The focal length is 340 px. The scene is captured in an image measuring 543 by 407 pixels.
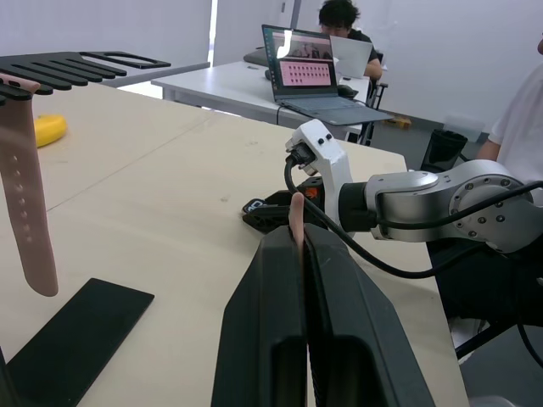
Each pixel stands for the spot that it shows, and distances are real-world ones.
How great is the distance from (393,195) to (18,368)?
0.292 m

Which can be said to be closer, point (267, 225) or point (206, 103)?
point (267, 225)

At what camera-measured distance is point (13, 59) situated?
0.434 ft

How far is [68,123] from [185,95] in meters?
0.612

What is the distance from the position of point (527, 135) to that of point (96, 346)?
1278 mm

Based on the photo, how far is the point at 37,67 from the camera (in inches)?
5.17

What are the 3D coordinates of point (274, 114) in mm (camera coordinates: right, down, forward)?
(10, -272, 1012)

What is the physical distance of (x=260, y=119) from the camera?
3.397 feet

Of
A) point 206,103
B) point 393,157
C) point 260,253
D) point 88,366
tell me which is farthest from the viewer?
point 206,103

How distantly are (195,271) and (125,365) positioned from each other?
9.8cm

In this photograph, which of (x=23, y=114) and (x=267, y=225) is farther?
(x=267, y=225)

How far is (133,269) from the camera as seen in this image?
11.25 inches

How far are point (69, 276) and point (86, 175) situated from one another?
0.183 m

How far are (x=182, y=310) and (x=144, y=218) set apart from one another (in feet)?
0.437

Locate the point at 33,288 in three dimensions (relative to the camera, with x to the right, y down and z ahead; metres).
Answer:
(-0.119, 0.042, 0.166)

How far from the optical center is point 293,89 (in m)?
1.110

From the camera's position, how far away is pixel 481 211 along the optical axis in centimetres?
26.6

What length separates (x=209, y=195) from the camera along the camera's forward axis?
1.361 feet

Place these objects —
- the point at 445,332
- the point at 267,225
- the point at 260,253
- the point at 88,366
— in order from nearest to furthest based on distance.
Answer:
the point at 260,253 → the point at 88,366 → the point at 445,332 → the point at 267,225

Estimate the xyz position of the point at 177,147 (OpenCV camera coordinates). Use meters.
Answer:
(-0.149, -0.090, 0.532)

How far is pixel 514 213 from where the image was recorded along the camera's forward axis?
0.854 ft

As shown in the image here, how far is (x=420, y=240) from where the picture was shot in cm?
29.3

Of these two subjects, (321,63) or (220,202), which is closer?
(220,202)
